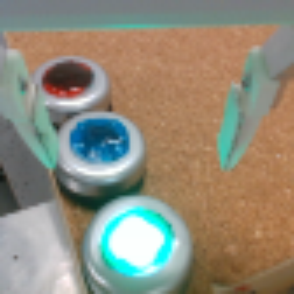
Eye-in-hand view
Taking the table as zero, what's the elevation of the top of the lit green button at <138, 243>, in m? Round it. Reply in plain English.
Measured up from the table, the highest point of the lit green button at <138, 243> is at 0.04 m.
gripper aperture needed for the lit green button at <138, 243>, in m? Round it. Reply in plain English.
The lit green button at <138, 243> is roughly 0.04 m across.
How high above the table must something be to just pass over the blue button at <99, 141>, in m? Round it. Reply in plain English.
The top of the blue button at <99, 141> is 0.04 m above the table.
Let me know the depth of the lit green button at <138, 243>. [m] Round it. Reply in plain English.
The distance from the camera to the lit green button at <138, 243> is 0.22 m.
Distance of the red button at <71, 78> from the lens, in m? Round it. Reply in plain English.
The red button at <71, 78> has a depth from the camera of 0.31 m.
